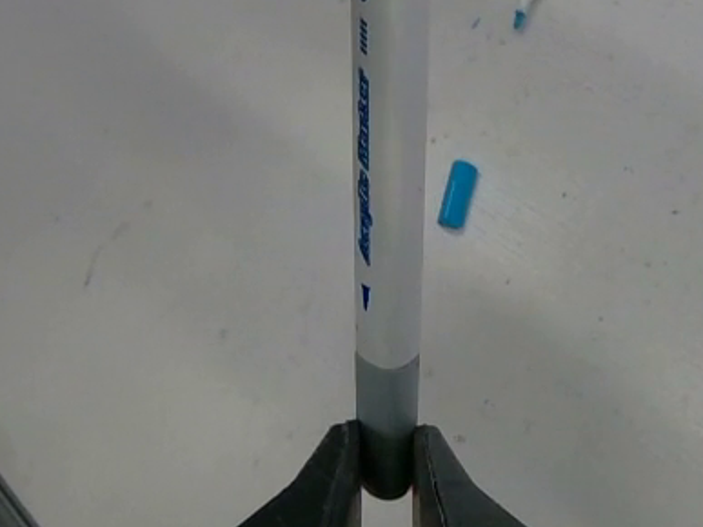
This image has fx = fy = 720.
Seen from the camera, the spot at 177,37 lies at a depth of 0.434 m.
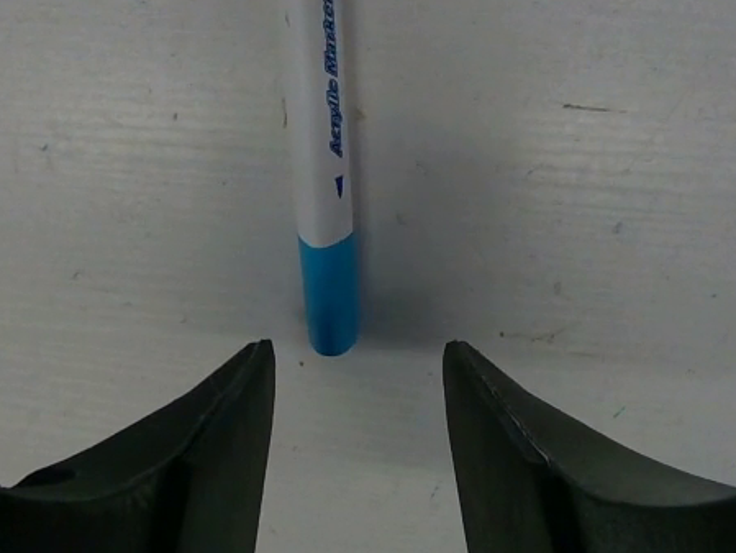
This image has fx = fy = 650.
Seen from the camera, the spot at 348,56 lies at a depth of 0.134 m.
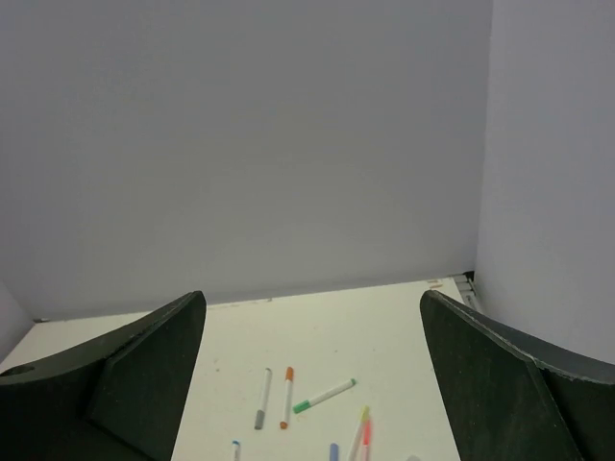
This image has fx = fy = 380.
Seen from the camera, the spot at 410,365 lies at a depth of 0.714 m.
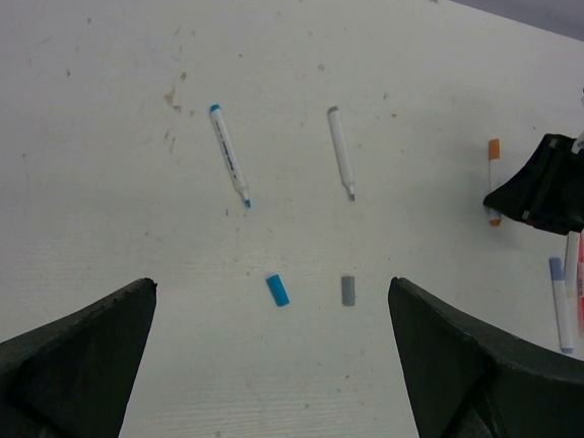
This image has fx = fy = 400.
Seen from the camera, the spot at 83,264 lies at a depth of 0.345 m.
